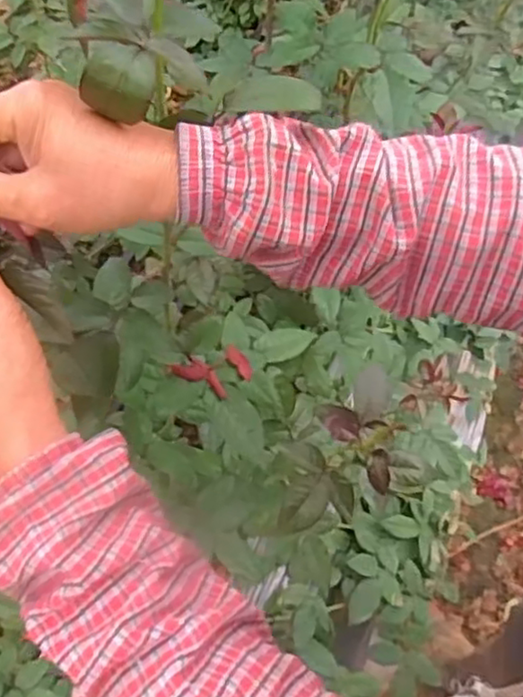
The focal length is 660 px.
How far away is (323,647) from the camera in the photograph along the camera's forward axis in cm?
97.0

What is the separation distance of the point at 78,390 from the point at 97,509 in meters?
0.111

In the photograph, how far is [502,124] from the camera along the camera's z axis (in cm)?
142.6

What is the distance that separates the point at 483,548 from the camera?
1.393 meters

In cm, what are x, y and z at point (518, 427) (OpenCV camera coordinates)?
(55.4, 16.2, 151.0)

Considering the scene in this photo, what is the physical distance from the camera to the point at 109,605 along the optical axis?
31.7cm

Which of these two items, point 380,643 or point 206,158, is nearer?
point 206,158

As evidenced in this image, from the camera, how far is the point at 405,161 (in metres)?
0.353

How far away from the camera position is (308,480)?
545 mm

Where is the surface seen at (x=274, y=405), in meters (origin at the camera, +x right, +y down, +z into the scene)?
(0.010, 0.048, 0.606)

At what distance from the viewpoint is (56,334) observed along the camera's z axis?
38.4 centimetres

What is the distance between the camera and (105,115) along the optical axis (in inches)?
12.77

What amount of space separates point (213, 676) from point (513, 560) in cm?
121.5

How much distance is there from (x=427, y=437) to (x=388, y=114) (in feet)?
1.432

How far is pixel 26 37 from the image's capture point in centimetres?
83.3

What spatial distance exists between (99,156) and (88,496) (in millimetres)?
166

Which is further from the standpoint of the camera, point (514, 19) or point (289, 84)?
point (514, 19)

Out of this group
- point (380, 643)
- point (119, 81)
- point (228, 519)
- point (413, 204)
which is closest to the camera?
point (119, 81)

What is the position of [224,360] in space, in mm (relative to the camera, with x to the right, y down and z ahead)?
(-29, 7, 521)

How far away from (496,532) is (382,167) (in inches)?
48.06

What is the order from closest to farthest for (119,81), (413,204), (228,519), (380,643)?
(119,81) < (413,204) < (228,519) < (380,643)

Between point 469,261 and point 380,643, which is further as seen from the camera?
point 380,643

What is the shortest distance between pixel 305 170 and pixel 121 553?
0.203 m
